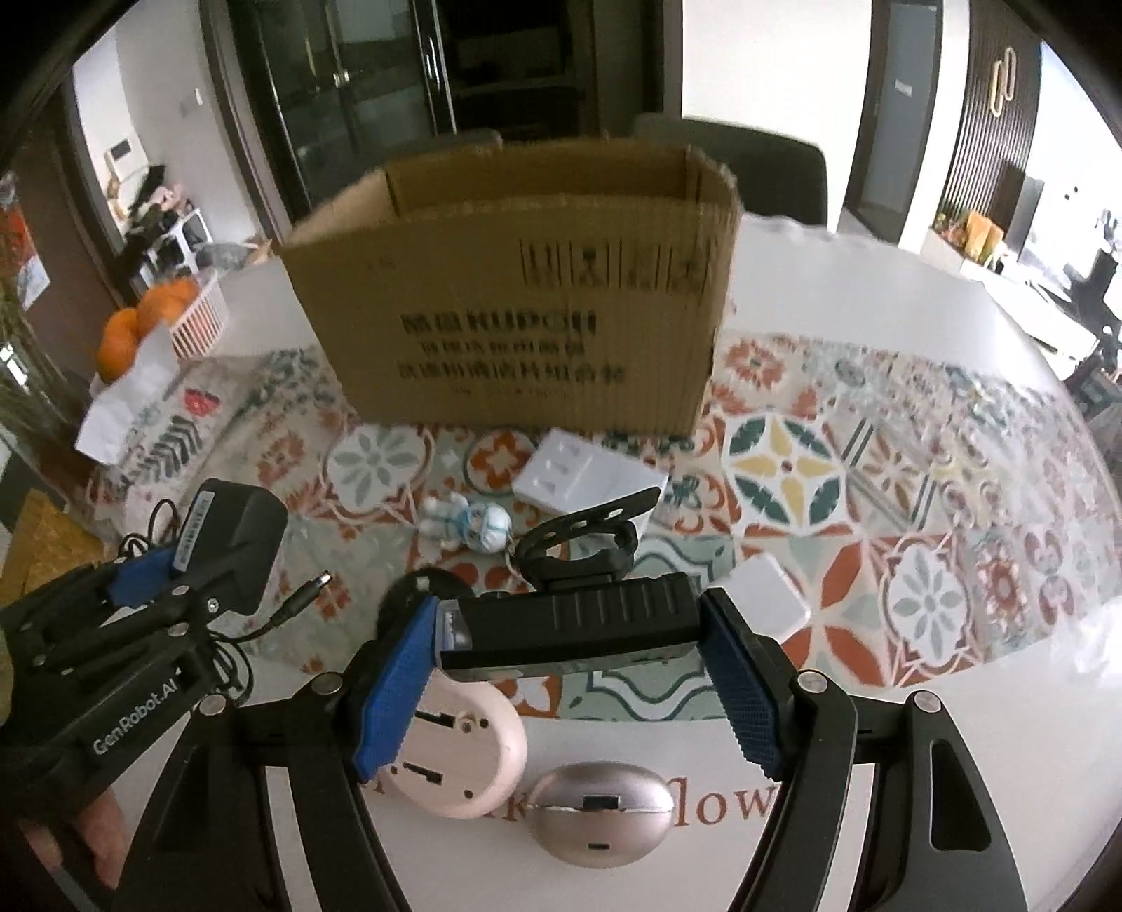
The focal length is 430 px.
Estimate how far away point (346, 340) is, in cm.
22.2
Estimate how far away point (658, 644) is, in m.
0.10
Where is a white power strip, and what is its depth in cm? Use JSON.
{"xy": [570, 473], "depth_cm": 24.1}
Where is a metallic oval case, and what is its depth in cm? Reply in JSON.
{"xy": [594, 815], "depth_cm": 13.5}
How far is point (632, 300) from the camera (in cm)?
18.3
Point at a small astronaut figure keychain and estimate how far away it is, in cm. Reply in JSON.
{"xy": [477, 524], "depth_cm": 21.8}
